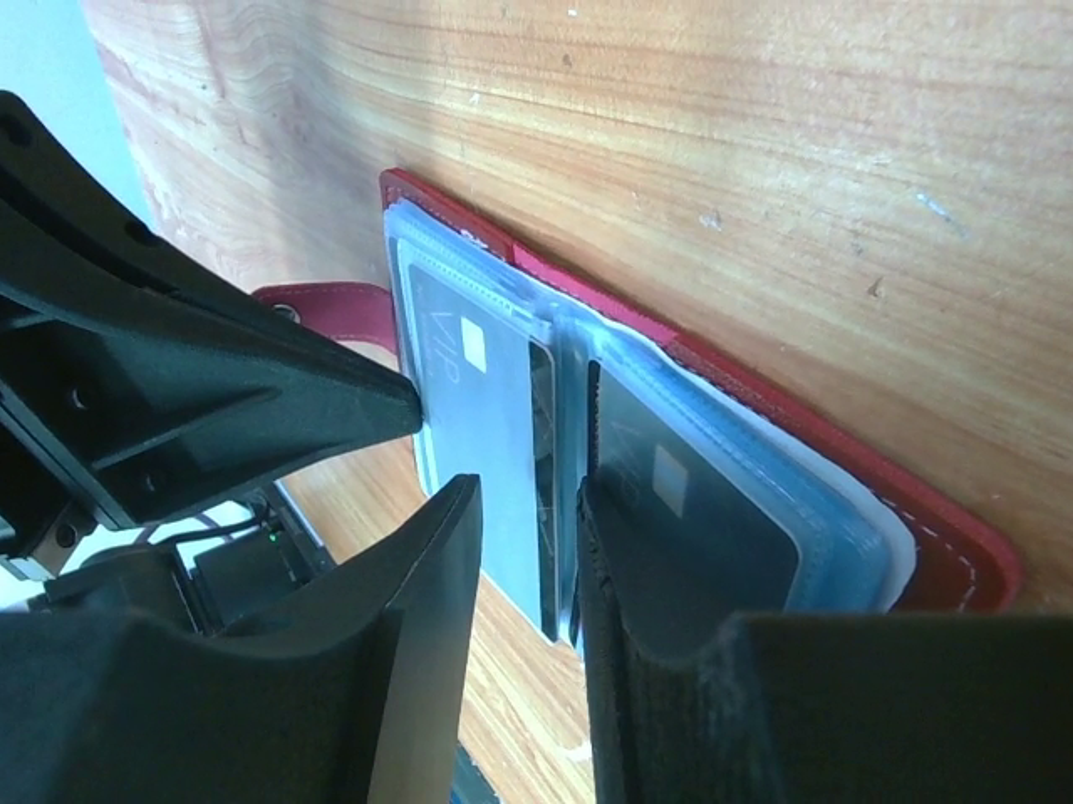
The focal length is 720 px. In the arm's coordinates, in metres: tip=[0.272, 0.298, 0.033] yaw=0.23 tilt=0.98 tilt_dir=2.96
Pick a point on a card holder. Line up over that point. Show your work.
Card holder: at (572, 389)
Spot straight below the gripper: (545, 482)
Error right in the image ≈ 0.007 m
Error up in the image ≈ 0.024 m
Image right, in the arm's axes = (cos(yaw), sin(yaw)) = (cos(0.23), sin(0.23)) = (0.974, 0.228)
Image up, in the arm's axes = (-sin(yaw), cos(yaw)) = (-0.228, 0.974)
Move = error right * image right + error up * image up = 0.007 * (0.974, 0.228) + 0.024 * (-0.228, 0.974) = (0.001, 0.025) m
Goal = tip + move = (0.272, 0.298) + (0.001, 0.025) = (0.273, 0.323) m
Length of the move = sqrt(0.001^2 + 0.025^2) = 0.025 m
Lined up before the move (within 0.02 m)? 0.025 >= 0.02, so no
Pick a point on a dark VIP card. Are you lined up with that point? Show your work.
Dark VIP card: at (676, 498)
Spot straight below the gripper: (545, 482)
Error right in the image ≈ 0.036 m
Error up in the image ≈ 0.017 m (as if seen from straight overhead; perspective puts the point's pixel below the landing spot)
Image right, in the arm's axes = (cos(yaw), sin(yaw)) = (cos(0.23), sin(0.23)) = (0.974, 0.228)
Image up, in the arm's axes = (-sin(yaw), cos(yaw)) = (-0.228, 0.974)
Move = error right * image right + error up * image up = 0.036 * (0.974, 0.228) + 0.017 * (-0.228, 0.974) = (0.031, 0.025) m
Goal = tip + move = (0.272, 0.298) + (0.031, 0.025) = (0.303, 0.323) m
Length of the move = sqrt(0.031^2 + 0.025^2) = 0.040 m
Lined up (within 0.02 m)? 0.040 >= 0.02, so no
